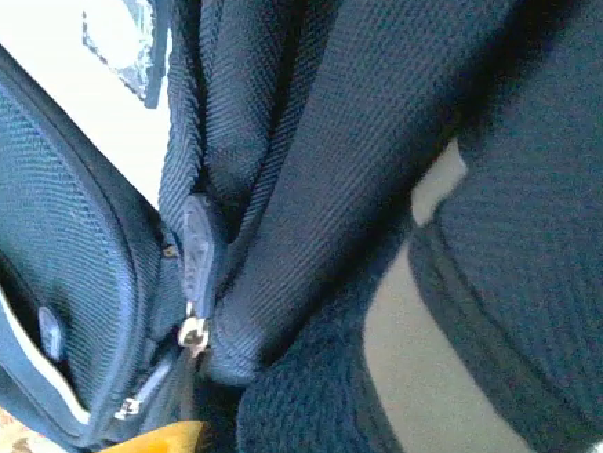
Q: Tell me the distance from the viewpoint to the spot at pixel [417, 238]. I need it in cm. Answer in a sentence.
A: From where the picture was taken, the spot at pixel [417, 238] is about 5.9 cm away.
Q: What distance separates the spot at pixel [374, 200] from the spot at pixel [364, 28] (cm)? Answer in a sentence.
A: The distance of the spot at pixel [374, 200] from the spot at pixel [364, 28] is about 2.1 cm.
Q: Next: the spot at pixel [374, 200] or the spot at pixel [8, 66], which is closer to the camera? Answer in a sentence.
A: In the comparison between the spot at pixel [374, 200] and the spot at pixel [8, 66], the closer to the camera is the spot at pixel [374, 200].
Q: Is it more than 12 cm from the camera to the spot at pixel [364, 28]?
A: no
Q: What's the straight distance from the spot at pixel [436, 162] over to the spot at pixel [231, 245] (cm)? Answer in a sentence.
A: A string stretched from the spot at pixel [436, 162] to the spot at pixel [231, 245] would measure 4.6 cm.
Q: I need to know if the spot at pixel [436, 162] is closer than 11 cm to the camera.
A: yes
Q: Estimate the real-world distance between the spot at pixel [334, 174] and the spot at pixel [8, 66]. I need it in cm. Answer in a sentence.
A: The spot at pixel [334, 174] and the spot at pixel [8, 66] sit about 12.8 cm from each other.
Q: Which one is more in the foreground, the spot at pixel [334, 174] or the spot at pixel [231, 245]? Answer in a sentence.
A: In the depth comparison of the spot at pixel [334, 174] and the spot at pixel [231, 245], the closer one is the spot at pixel [334, 174].
